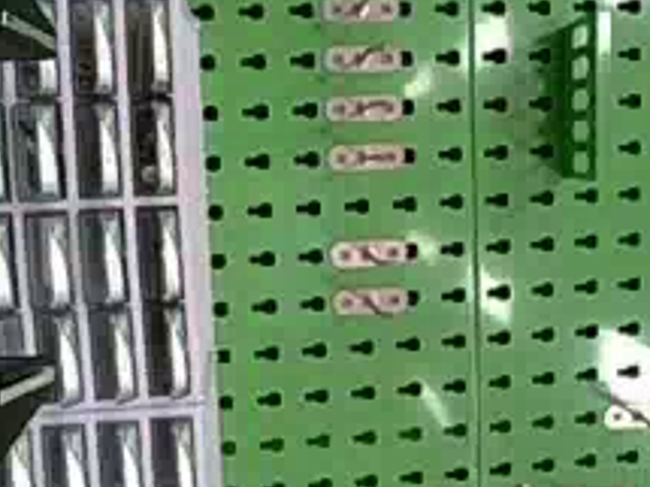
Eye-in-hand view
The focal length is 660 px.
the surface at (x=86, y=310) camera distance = 53.4cm
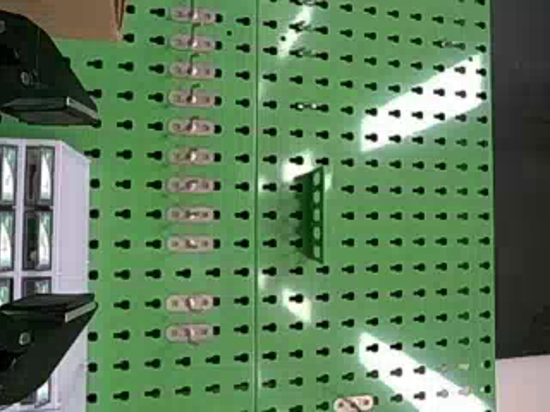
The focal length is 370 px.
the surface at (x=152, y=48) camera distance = 65.0cm
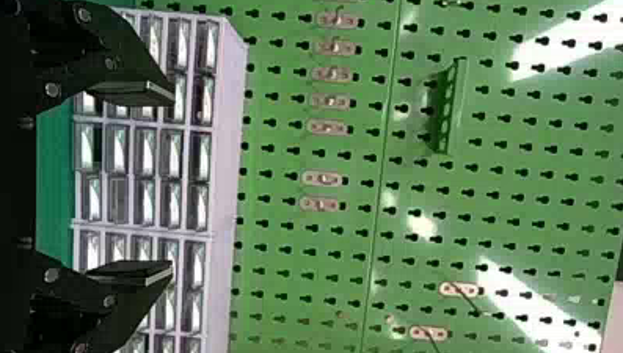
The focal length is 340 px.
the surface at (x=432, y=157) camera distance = 67.5cm
